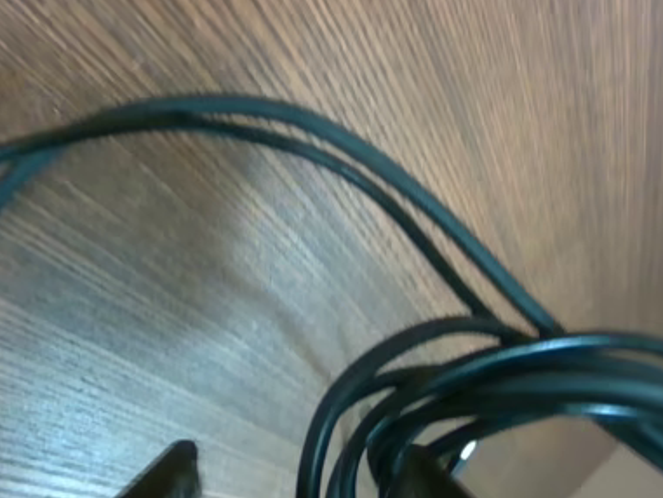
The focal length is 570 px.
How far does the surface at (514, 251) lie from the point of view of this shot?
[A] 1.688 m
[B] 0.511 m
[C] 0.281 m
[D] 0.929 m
[C] 0.281 m
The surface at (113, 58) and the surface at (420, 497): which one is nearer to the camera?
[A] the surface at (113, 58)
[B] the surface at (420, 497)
[B] the surface at (420, 497)
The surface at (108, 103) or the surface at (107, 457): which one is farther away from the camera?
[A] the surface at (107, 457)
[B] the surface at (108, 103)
[A] the surface at (107, 457)
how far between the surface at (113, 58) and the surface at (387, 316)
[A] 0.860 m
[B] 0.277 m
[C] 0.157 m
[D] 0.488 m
[C] 0.157 m
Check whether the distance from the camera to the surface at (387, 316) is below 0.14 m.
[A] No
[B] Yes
[A] No
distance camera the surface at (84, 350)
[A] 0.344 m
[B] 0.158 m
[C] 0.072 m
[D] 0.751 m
[B] 0.158 m
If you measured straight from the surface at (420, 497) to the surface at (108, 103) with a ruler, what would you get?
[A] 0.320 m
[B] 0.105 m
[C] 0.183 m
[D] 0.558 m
[B] 0.105 m
